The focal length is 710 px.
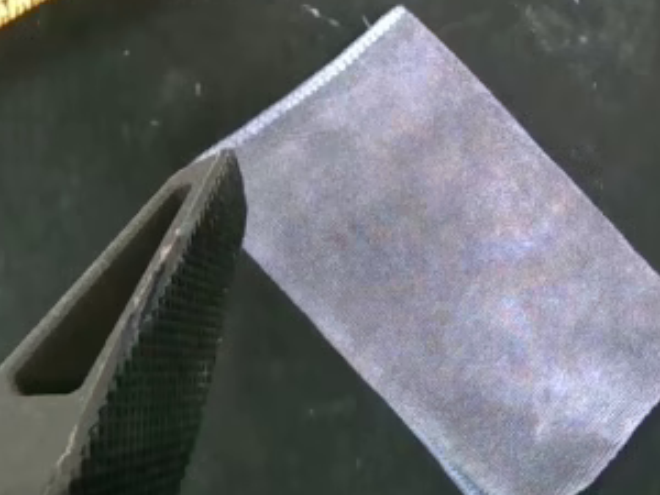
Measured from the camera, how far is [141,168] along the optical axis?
0.273 metres

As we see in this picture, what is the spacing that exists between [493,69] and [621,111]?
0.060 meters

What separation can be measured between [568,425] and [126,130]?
0.193m

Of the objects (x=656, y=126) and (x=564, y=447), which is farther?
(x=656, y=126)

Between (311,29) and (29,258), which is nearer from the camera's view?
(29,258)

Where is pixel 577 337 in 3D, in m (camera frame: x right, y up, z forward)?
(0.091, -0.033, 0.253)

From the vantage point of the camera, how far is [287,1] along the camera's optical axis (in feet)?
0.973

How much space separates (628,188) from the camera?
0.284 metres

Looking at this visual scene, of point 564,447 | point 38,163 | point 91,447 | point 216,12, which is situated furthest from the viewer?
point 216,12

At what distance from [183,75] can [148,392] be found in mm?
217

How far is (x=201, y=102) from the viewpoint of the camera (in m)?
0.282

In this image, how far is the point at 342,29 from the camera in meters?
0.295

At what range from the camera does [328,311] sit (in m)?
0.258

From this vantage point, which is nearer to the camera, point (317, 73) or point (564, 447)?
point (564, 447)

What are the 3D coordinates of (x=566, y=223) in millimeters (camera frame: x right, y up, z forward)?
(93, 9, 270)

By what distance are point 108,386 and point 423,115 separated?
0.710ft

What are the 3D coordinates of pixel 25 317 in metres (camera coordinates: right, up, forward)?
(-0.099, -0.022, 0.257)

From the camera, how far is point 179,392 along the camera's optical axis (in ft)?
0.316

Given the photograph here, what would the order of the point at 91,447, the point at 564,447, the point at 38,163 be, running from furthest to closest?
the point at 38,163, the point at 564,447, the point at 91,447

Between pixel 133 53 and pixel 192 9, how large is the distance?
3.0cm

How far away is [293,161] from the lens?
0.270 m

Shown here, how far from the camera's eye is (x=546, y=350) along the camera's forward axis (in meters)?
0.252
